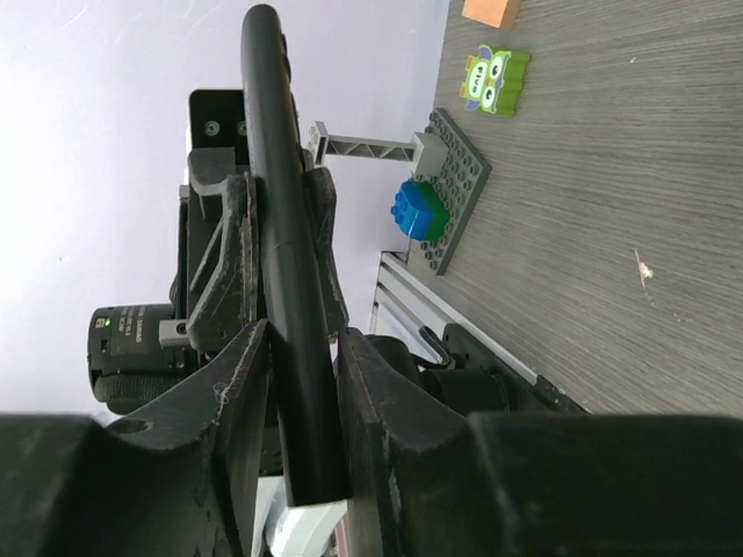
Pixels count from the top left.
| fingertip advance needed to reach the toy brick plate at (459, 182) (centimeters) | 29 |
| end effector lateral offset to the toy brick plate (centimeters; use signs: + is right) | 14 |
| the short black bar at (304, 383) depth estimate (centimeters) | 12 |
